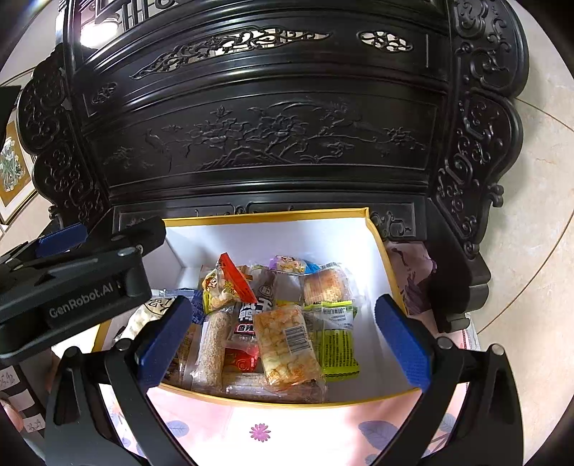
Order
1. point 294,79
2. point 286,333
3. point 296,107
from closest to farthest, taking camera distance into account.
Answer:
point 286,333 → point 294,79 → point 296,107

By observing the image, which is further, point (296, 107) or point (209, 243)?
point (209, 243)

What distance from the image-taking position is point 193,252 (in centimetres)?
35.2

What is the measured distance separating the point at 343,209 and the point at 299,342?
0.171 metres

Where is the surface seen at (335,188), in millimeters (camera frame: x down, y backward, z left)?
(-71, -326, -78)

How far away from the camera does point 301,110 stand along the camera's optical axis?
25.3cm

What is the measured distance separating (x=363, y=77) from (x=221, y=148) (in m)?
0.220

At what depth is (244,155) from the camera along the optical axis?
0.302 meters

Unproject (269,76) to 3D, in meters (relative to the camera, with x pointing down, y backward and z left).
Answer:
(-0.197, -0.223, 0.018)

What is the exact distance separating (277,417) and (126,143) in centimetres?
46.8

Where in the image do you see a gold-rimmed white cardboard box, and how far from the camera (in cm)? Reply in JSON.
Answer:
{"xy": [272, 215], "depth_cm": 28.6}

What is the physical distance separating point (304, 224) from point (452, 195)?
21.9 cm

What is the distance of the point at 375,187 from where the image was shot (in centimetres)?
31.8

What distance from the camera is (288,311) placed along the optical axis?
0.214 metres

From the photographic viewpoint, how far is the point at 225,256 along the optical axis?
0.245m

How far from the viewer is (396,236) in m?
0.322

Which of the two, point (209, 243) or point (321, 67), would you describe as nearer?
point (321, 67)

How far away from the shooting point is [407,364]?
0.071 m
